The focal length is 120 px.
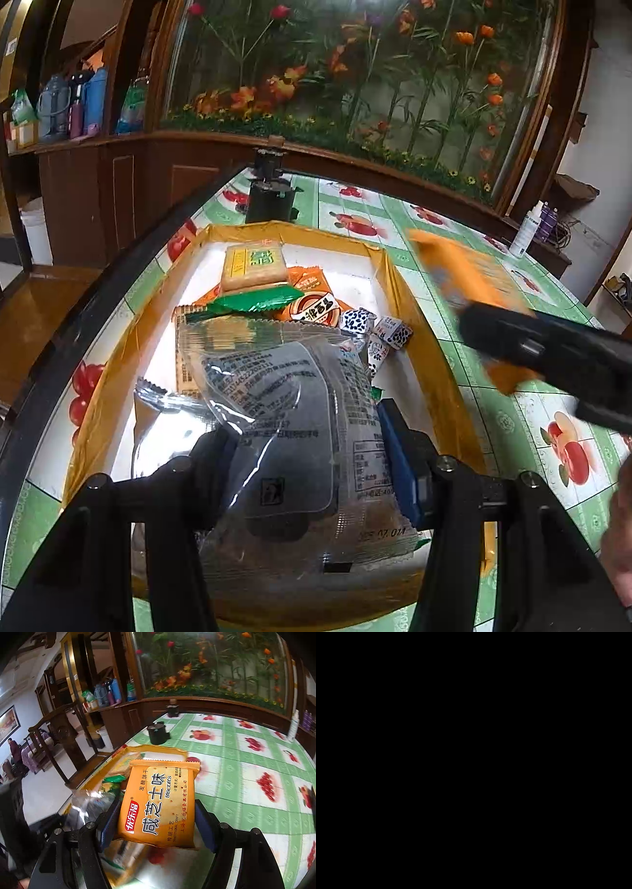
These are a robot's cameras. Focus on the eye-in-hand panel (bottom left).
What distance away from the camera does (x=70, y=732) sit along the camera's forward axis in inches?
28.14

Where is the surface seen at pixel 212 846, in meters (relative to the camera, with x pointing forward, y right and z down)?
(0.061, 0.037, 0.051)

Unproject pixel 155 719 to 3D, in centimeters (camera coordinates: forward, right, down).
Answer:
(55.9, -0.3, -24.0)

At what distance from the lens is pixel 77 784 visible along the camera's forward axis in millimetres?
710

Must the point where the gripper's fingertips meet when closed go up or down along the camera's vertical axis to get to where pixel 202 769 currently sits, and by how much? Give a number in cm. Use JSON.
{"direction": "up", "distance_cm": 3.5}

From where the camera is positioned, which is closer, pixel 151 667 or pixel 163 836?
pixel 163 836

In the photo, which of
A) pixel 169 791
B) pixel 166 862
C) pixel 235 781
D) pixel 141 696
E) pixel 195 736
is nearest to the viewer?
pixel 169 791

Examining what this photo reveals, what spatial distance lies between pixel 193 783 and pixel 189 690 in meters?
1.31

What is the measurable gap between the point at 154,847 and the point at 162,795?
0.12 meters

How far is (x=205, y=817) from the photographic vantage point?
0.08 m

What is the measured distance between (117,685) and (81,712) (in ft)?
2.89

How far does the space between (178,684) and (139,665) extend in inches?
21.13

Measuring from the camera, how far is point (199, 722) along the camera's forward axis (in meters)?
0.49

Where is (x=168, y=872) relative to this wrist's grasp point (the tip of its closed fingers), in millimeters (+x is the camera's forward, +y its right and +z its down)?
(4, 17, 119)

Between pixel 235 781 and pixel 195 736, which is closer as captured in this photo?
pixel 235 781

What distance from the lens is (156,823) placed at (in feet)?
0.31

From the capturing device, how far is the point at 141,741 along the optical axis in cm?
42.6

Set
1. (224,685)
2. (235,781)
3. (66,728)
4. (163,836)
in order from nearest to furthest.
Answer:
(163,836), (235,781), (66,728), (224,685)

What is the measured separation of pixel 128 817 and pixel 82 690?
217.3 centimetres

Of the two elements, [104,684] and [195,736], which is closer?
[195,736]

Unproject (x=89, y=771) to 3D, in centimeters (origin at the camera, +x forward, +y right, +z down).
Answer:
(79.6, -48.3, 2.3)

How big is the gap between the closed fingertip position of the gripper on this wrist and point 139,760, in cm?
5.1

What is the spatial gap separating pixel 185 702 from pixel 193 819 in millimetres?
1296

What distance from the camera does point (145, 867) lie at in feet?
0.47

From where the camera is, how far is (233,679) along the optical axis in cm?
78.3

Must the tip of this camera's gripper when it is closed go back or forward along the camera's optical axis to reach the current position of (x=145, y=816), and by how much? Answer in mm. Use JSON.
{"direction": "back", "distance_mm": 31}

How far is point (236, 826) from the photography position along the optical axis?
163mm
